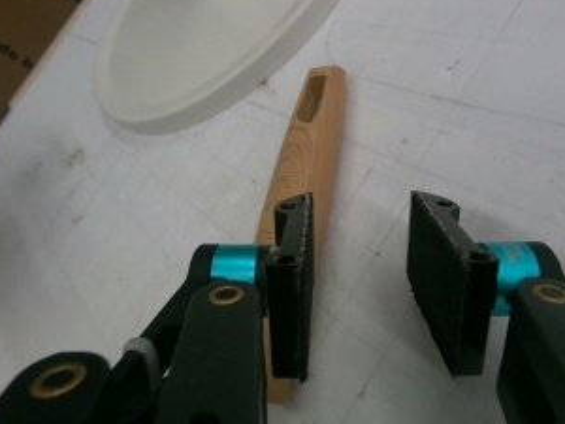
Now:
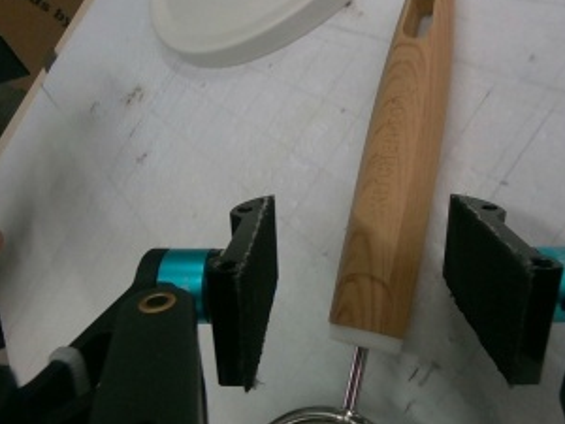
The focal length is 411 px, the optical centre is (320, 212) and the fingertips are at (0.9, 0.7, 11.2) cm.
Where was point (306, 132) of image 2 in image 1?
[221, 201]
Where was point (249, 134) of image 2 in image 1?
[173, 200]
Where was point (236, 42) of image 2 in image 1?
[165, 113]
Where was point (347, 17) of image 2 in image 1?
[262, 95]
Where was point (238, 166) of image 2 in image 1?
[161, 231]
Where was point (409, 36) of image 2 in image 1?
[303, 121]
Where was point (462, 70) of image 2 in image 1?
[349, 149]
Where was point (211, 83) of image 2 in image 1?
[145, 150]
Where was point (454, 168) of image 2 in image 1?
[339, 239]
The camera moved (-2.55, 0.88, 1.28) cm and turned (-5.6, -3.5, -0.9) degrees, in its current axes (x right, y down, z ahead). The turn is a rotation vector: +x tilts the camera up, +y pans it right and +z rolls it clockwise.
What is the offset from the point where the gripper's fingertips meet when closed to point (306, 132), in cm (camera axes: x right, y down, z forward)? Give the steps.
In image 1: (221, 201)
Lens distortion: small
Without the rotation = (221, 201) rotated by (5.6, 3.5, 0.9) degrees = (247, 160)
Shift in x = 247 − 306 = -59 px
Pixels from centre = 247 − 320 = -73 px
Depth = (focal length × move right − pixels from centre × move ahead) / shift = (411 × (-2.55) − (-73) × 1.28) / (-59) = (-1048.05 − (-93.44)) / (-59) = -954.61 / (-59) = 16.2 cm
Right of the camera = (x − centre x) × depth / focal length = (306 − 320) × 16.2 / 411 = -0.6 cm
Down from the camera = (y − centre y) × depth / focal length = (132 − 212) × 16.2 / 411 = -3.2 cm
From the fingertips = (right, down, depth) − fingertips = (-0.6, -3.2, 16.2) − (0.9, 0.7, 11.2) = (-1.5, -3.9, 5.0) cm
Between the fingers? no
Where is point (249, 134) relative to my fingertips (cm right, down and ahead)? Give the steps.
In image 1: (173, 200)
Lens distortion: small
Without the rotation = (173, 200) rotated by (5.6, 3.5, 0.9) degrees = (200, 158)
Shift in x = 200 − 249 = -49 px
Pixels from centre = 200 − 320 = -120 px
Depth = (focal length × move right − pixels from centre × move ahead) / shift = (411 × (-2.55) − (-120) × 1.28) / (-49) = (-1048.05 − (-153.6)) / (-49) = -894.45 / (-49) = 18.3 cm
Right of the camera = (x − centre x) × depth / focal length = (249 − 320) × 18.3 / 411 = -3.2 cm
Down from the camera = (y − centre y) × depth / focal length = (134 − 212) × 18.3 / 411 = -3.5 cm
From the fingertips = (right, down, depth) − fingertips = (-3.2, -3.5, 18.3) − (0.9, 0.7, 11.2) = (-4.1, -4.2, 7.1) cm
Between the fingers? no
